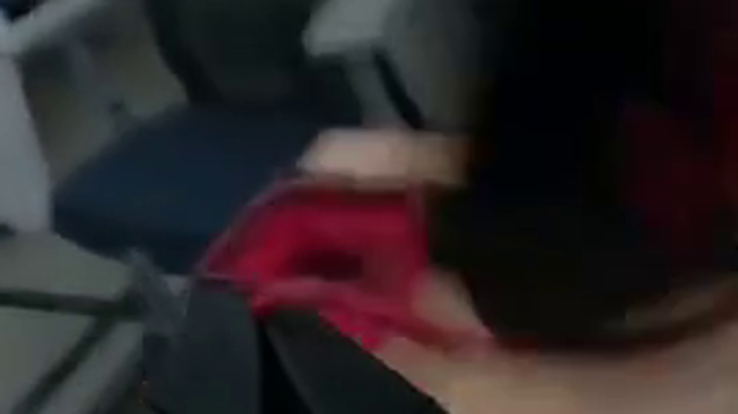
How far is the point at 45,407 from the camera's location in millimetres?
1742

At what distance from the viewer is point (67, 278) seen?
218.5 centimetres

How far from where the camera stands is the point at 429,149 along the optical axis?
2.410 feet

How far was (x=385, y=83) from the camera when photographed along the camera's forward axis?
1293 mm

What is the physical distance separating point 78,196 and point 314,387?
139.0cm

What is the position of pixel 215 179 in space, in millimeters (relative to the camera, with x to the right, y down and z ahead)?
(-237, -42, 1341)

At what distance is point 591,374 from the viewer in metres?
0.485

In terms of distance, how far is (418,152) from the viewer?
73.3 cm

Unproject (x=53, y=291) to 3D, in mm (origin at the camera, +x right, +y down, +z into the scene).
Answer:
(-792, 216, 2140)

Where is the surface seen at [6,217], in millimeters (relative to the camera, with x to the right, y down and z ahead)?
(-1048, 35, 2439)

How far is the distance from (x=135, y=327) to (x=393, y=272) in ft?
4.917

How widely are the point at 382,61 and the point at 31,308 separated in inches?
48.73

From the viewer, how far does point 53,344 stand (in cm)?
193.4

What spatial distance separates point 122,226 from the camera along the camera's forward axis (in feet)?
4.276

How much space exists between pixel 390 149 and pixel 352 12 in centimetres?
44.3

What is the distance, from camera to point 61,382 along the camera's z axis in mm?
1805

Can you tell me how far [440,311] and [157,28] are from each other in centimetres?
122.2
